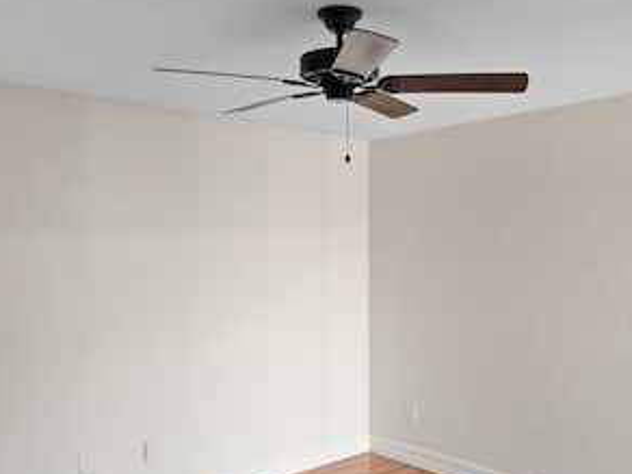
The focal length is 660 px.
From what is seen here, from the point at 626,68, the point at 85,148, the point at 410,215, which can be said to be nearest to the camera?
the point at 626,68

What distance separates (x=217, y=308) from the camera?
4.42 meters

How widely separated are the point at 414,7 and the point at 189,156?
2.25m

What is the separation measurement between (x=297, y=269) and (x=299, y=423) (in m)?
1.11

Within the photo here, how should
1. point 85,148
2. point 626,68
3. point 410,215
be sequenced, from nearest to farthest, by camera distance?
point 626,68
point 85,148
point 410,215

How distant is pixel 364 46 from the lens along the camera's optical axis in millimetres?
2156

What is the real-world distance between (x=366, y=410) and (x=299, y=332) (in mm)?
966

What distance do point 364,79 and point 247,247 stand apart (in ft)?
7.84

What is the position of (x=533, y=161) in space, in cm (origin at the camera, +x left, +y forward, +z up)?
(-140, 419, 49)

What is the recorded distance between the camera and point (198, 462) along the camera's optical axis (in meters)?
4.31

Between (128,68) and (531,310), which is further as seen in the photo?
(531,310)

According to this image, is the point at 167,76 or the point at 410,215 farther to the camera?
the point at 410,215

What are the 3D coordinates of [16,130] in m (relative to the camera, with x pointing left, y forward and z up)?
(1.60, 3.58, 0.58)

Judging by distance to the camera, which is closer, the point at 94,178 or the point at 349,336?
the point at 94,178

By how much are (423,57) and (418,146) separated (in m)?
1.95

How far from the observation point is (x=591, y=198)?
12.8ft

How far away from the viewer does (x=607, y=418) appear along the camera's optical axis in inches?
151

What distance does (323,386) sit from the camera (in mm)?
5044

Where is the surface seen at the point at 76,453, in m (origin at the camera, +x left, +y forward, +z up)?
(1.33, 3.80, -1.20)

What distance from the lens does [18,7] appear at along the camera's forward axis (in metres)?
2.44

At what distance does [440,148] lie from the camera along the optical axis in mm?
4757

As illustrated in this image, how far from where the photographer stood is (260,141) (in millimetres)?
4636

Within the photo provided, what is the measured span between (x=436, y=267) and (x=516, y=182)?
892 mm
